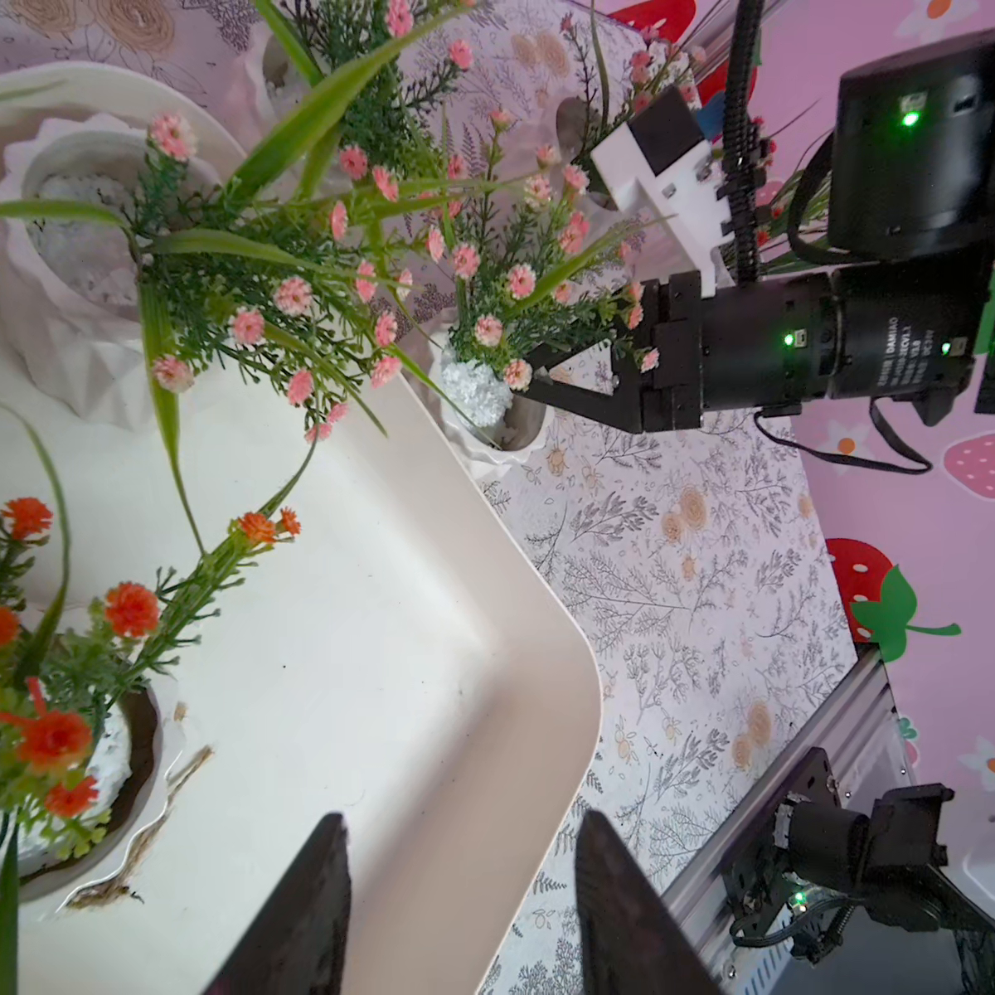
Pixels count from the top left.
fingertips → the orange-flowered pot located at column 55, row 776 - 6.9 cm
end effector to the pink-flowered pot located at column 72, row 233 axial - 15.4 cm
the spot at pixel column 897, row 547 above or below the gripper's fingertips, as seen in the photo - above
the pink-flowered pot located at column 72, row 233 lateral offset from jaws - 14.0 cm to the left
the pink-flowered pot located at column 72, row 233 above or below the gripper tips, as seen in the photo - above
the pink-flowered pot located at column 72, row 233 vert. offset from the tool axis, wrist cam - 8.3 cm up
